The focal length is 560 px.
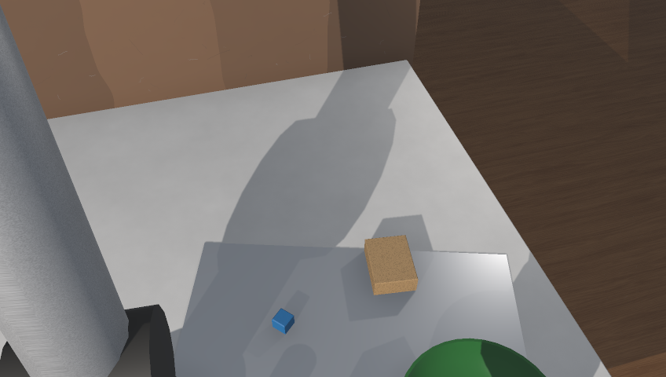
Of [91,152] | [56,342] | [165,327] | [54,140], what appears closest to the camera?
[54,140]

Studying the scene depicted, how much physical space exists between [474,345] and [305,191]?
29.9 cm

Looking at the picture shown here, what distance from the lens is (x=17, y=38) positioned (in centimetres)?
74.2

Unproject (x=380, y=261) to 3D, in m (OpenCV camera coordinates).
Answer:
(0.054, 0.083, 0.633)

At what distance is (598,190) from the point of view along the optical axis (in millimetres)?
1596

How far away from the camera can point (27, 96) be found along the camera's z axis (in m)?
0.266

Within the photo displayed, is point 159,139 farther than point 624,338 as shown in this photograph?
No

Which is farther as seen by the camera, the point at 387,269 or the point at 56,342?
the point at 387,269

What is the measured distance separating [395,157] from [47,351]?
0.538 metres

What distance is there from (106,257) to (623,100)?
1.777 metres

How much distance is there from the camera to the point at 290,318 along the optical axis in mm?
591

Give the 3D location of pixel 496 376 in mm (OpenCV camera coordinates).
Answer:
(161, 185, 550)

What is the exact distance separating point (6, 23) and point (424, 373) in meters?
0.452

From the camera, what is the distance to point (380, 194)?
2.416ft

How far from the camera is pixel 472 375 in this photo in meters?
0.555

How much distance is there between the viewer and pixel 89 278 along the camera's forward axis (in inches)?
13.00

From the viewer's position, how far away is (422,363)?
540 mm

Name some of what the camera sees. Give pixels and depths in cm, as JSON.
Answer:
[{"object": "box", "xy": [390, 265], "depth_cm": 63.0}, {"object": "cube", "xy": [283, 320], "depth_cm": 58.9}]
